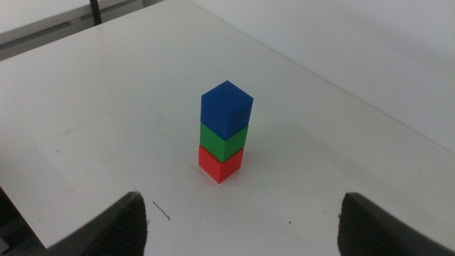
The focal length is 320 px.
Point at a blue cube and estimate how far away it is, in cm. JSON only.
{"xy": [226, 105], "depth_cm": 41.4}
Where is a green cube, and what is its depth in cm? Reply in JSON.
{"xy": [222, 148], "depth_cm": 45.0}
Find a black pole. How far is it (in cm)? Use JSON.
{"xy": [97, 13], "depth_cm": 85.4}
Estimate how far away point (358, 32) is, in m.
0.617
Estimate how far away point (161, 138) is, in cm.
55.6
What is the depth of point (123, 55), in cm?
70.8
